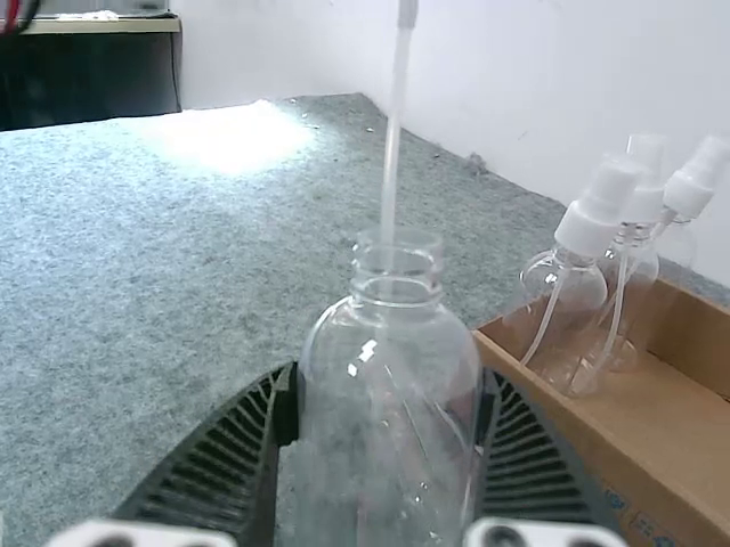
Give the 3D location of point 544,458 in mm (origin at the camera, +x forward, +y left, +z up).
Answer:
(94, -31, -34)

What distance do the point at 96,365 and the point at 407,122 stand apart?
0.557 m

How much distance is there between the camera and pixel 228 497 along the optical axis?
3.40 inches

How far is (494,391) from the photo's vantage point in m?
0.119

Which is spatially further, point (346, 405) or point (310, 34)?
point (310, 34)

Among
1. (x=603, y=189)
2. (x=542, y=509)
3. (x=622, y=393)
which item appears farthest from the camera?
(x=622, y=393)

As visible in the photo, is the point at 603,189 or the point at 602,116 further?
the point at 602,116

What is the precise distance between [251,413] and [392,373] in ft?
0.105

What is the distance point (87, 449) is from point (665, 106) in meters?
0.518

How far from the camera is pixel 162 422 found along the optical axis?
25.9 centimetres

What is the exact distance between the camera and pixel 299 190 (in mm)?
479

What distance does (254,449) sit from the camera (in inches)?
3.91

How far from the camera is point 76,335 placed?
0.302m

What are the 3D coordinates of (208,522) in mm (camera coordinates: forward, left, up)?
(81, 26, -39)

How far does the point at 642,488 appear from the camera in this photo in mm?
211

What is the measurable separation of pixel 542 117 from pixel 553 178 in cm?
6.7

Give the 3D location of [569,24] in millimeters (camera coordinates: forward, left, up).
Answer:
(515, -193, 250)

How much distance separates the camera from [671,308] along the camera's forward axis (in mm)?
331

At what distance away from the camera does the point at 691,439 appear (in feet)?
0.973

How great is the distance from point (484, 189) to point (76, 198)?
40.0cm

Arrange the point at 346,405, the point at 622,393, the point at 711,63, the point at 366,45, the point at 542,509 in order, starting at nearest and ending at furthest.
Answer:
the point at 542,509
the point at 346,405
the point at 622,393
the point at 711,63
the point at 366,45

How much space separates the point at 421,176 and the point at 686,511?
44.2 centimetres
